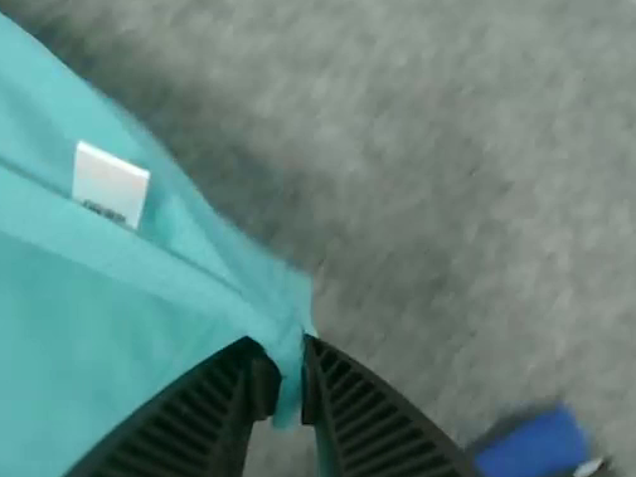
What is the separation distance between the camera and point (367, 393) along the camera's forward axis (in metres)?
0.107

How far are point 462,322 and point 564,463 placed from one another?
0.079 meters

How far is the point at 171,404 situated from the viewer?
0.099 meters

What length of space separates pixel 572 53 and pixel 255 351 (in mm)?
261

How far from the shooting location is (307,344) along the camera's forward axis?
4.83 inches

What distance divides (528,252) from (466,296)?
0.043 meters

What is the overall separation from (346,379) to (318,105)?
0.159 meters

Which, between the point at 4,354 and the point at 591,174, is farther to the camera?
the point at 591,174

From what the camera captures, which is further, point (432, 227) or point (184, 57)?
point (432, 227)

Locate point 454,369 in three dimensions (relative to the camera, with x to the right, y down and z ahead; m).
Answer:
(0.065, 0.063, 0.270)

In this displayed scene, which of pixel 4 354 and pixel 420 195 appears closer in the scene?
pixel 4 354

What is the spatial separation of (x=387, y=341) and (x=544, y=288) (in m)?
0.094

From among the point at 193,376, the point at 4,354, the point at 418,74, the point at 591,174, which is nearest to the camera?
the point at 193,376

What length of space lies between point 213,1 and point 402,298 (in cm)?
15.0

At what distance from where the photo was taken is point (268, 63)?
23.7 centimetres

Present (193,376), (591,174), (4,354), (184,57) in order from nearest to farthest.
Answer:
(193,376) < (4,354) < (184,57) < (591,174)

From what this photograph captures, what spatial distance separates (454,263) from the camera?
0.271 meters

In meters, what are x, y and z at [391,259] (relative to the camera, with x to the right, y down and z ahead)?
(0.033, 0.010, 0.258)

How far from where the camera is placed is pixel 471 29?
274 millimetres

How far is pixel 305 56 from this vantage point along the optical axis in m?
0.242

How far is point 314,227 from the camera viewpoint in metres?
0.243

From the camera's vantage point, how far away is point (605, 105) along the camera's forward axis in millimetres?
307

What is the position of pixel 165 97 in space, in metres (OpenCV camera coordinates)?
(-0.059, -0.055, 0.222)
